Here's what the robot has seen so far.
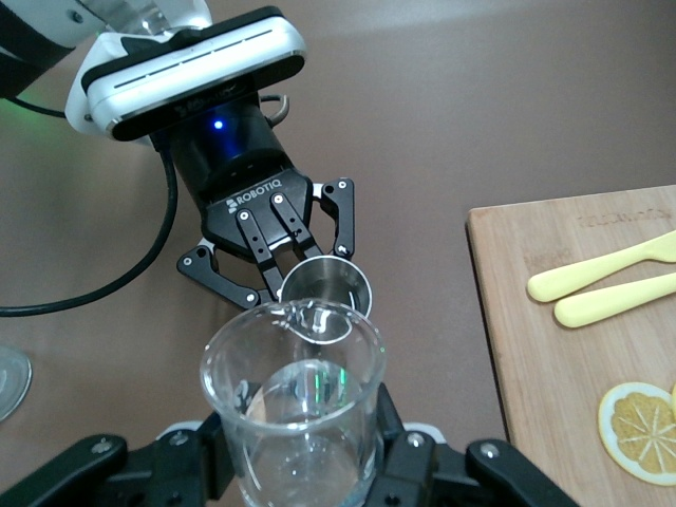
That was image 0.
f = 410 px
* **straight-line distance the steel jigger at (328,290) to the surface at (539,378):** 0.169 meters
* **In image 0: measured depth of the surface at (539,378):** 0.279 meters
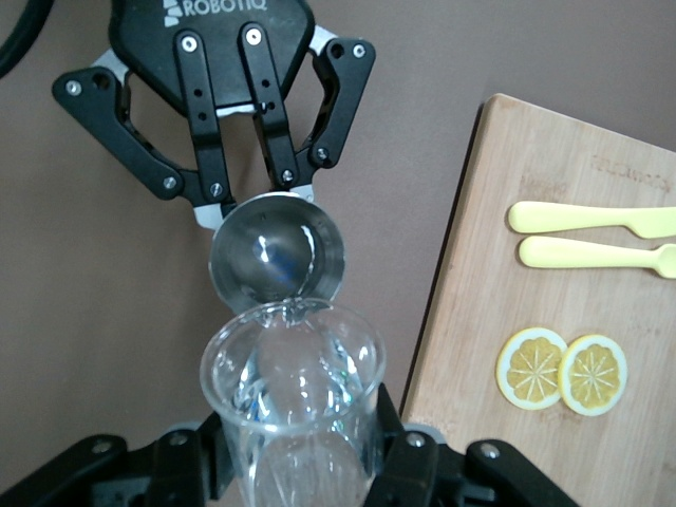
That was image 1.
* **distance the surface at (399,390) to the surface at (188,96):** 0.240 meters
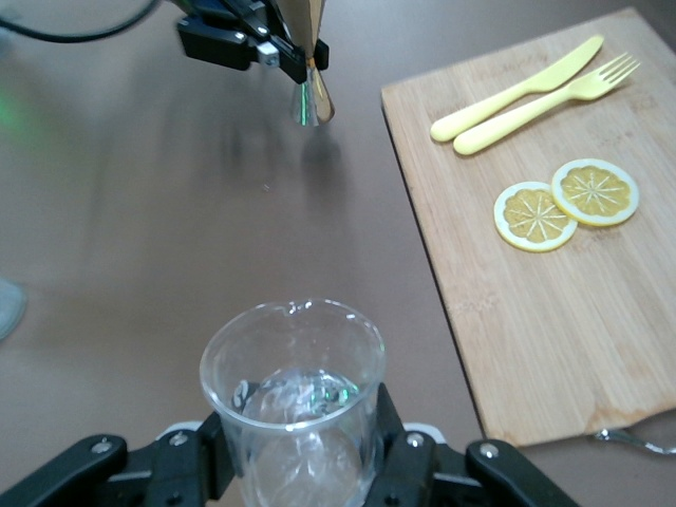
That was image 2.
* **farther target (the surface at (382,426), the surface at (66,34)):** the surface at (66,34)
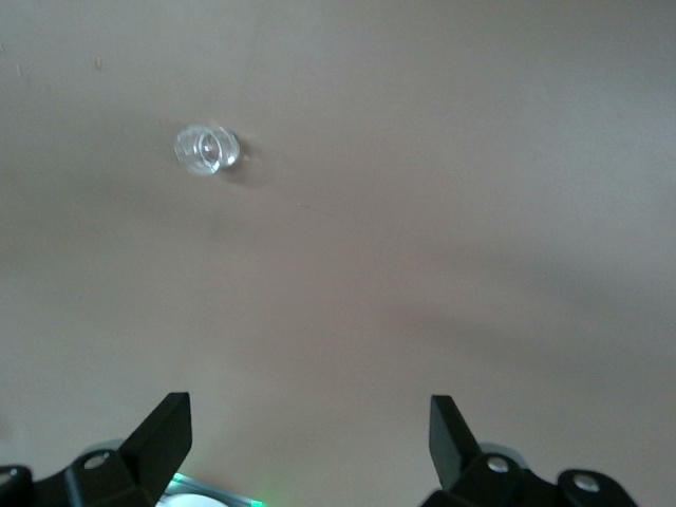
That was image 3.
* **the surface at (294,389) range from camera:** 0.565 meters
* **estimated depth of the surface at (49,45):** 0.453 meters
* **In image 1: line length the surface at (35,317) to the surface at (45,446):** 0.086 meters
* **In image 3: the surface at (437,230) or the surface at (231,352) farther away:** the surface at (231,352)
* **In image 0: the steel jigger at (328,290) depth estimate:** 0.220 meters
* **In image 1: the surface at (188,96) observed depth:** 0.127 meters
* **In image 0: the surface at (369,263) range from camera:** 0.362 meters
